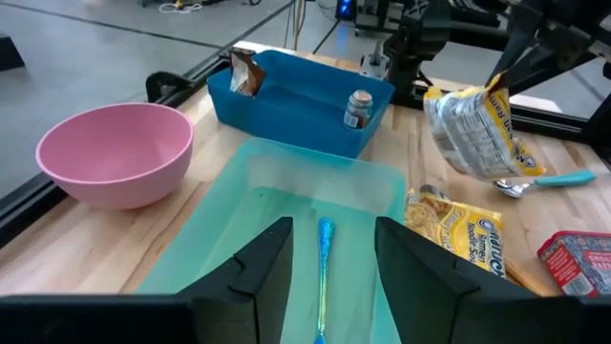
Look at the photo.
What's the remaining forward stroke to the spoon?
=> Moving straight along its axis, the tool tip reaches the level of the spoon after 18.3 cm.
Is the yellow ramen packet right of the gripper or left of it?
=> Relative to the gripper, the yellow ramen packet is on the right.
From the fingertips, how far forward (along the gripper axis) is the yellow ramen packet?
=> The remaining forward travel before the fingers are even with the yellow ramen packet is 23.5 cm.
